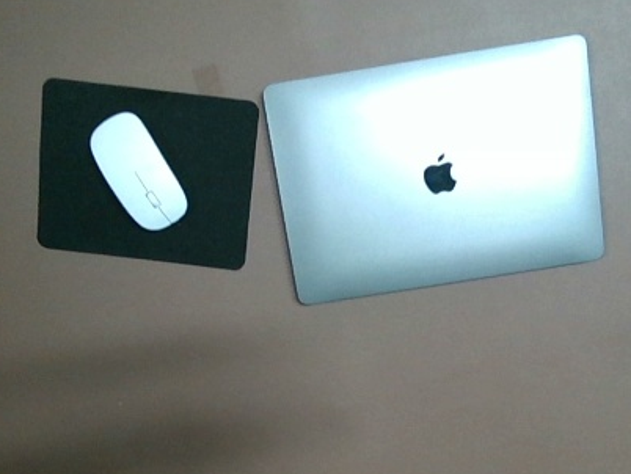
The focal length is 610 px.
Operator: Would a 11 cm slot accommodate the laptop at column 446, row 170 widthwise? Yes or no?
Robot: No
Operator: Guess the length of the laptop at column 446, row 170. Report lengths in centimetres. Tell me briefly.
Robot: About 30.1 cm.
